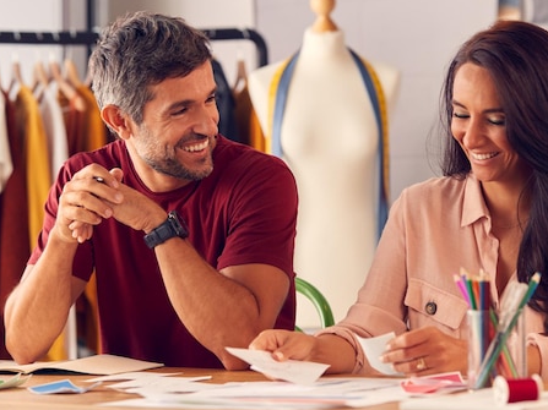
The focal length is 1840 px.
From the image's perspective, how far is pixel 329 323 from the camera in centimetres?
366

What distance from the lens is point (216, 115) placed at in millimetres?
3477

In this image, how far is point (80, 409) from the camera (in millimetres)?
2279

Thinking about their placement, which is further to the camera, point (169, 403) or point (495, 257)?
point (495, 257)

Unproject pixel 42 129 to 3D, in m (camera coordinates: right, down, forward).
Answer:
(-0.68, -0.22, 5.41)

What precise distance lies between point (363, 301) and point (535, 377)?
1.20m

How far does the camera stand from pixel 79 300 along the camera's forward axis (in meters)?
5.42

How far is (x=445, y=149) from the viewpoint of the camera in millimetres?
3481

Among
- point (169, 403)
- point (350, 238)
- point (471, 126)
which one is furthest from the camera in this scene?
point (350, 238)

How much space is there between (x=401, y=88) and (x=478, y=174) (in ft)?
9.25

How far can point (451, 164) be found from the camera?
136 inches

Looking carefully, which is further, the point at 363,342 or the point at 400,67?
the point at 400,67

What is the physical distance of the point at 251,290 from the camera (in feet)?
10.7

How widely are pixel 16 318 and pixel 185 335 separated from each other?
32cm

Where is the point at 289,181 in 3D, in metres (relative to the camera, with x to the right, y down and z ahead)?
(0.03, -0.04, 3.50)

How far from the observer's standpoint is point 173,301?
126 inches

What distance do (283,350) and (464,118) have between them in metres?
0.65

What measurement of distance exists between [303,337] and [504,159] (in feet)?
1.81

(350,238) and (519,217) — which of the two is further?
(350,238)

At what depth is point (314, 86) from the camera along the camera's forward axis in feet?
17.2

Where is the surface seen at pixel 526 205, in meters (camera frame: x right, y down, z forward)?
(0.44, 0.00, 3.23)

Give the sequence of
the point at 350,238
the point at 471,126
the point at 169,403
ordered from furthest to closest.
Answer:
1. the point at 350,238
2. the point at 471,126
3. the point at 169,403

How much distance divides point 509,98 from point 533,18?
2658 millimetres
